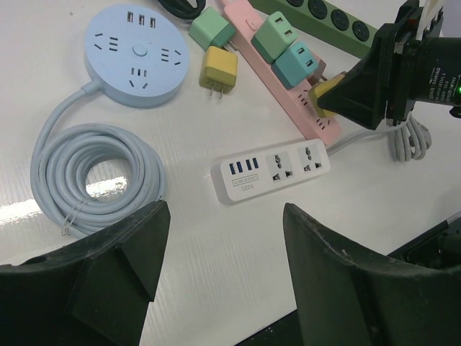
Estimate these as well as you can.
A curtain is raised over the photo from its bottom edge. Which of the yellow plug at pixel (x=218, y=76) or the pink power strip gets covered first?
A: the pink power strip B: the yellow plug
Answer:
B
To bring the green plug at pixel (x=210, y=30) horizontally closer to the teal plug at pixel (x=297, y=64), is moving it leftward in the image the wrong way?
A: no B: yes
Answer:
B
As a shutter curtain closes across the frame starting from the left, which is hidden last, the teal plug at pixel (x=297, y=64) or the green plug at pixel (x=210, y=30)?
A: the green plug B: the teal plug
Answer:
B
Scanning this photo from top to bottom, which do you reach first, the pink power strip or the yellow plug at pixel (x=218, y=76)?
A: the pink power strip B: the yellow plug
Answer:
A
